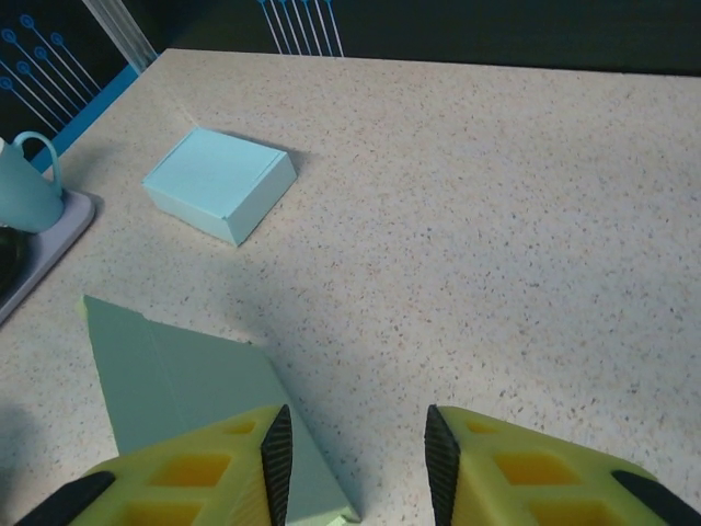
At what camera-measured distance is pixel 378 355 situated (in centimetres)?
35.7

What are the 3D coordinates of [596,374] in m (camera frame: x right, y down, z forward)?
(0.177, 0.077, 0.308)

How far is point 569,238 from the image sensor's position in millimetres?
370

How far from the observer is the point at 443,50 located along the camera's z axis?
0.533 metres

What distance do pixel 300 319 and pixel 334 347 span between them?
4.6 cm

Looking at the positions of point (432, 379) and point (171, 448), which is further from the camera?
point (432, 379)

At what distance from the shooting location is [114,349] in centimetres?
23.1

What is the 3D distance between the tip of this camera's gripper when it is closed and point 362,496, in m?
0.246

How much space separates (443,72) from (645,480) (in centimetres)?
55.1

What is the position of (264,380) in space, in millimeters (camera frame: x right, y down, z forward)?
(-68, 88, 334)

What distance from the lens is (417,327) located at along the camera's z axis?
0.362 meters

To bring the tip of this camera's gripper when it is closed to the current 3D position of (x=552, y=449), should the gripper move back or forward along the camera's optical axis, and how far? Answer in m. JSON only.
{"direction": "back", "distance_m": 0.024}

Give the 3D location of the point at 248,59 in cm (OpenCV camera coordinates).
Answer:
(-16.4, -32.8, 67.2)

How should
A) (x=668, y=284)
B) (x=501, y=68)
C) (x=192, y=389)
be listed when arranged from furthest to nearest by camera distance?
(x=501, y=68) → (x=668, y=284) → (x=192, y=389)

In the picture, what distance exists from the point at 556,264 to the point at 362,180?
216 mm

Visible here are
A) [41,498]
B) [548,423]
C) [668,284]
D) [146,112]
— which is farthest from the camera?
[146,112]

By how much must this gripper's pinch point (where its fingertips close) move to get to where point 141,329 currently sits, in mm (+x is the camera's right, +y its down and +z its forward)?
(-132, 4, 172)

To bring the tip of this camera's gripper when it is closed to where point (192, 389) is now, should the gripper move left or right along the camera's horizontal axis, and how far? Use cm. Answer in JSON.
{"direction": "left", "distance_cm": 9.7}

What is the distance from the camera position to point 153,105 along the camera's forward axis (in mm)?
670

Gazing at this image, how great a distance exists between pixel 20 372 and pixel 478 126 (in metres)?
0.553

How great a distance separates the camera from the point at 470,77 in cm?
51.6

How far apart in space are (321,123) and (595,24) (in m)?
0.314

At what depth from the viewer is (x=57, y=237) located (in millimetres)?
541

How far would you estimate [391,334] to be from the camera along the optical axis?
36.4 cm

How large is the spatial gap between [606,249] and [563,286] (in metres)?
0.051

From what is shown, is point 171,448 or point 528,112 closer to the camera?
point 171,448

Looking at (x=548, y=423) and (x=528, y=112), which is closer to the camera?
(x=548, y=423)
